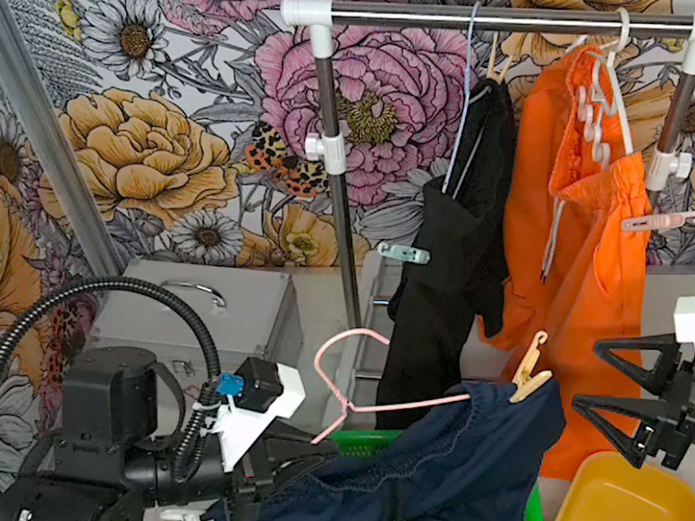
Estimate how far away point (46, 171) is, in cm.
105.6
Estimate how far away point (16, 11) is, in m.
0.911
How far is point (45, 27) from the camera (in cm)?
92.6
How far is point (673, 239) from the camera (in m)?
1.231
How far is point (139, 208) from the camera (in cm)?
116.6
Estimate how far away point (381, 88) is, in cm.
100.1
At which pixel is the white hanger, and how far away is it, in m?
(612, 52), 0.714 m
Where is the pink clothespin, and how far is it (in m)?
(632, 223), 0.674 m
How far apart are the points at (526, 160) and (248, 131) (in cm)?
43.1
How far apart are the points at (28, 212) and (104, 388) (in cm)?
68.1
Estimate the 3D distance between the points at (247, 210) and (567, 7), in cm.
60.0
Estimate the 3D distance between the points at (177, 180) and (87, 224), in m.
0.177
